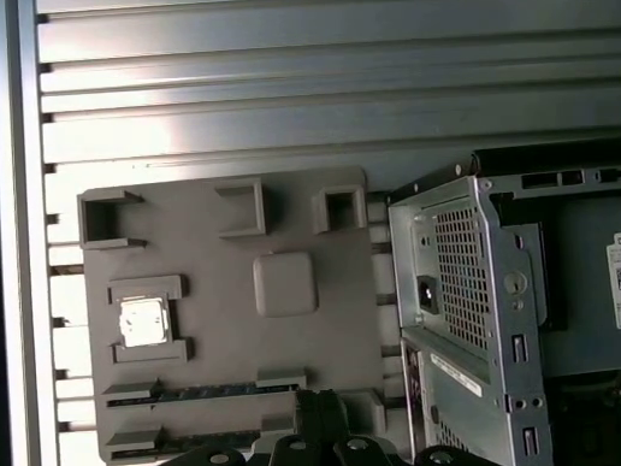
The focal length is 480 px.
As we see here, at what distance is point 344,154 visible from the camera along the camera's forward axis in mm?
374

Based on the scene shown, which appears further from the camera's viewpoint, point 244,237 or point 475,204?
point 244,237

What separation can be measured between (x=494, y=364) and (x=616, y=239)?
81mm

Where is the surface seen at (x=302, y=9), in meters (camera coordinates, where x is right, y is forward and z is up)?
(-0.006, 0.375, 0.178)

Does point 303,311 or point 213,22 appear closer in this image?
point 303,311

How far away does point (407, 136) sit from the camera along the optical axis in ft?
1.237

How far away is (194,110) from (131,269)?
0.132 metres

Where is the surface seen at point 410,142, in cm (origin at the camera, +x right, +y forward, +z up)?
(7.8, 37.7, 7.1)

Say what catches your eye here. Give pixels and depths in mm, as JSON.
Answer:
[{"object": "cpu", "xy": [142, 322], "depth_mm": 340}, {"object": "grey fixture plate", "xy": [299, 234], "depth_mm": 362}]

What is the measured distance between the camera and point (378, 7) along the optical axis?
1.242 feet

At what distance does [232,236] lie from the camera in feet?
1.109

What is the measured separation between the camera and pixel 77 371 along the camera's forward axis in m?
0.356

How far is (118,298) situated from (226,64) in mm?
197

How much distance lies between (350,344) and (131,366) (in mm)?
163

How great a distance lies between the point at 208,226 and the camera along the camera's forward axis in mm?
357

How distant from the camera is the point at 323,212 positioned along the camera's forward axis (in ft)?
1.074

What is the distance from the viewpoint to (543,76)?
38.5cm

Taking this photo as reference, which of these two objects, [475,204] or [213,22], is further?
[213,22]
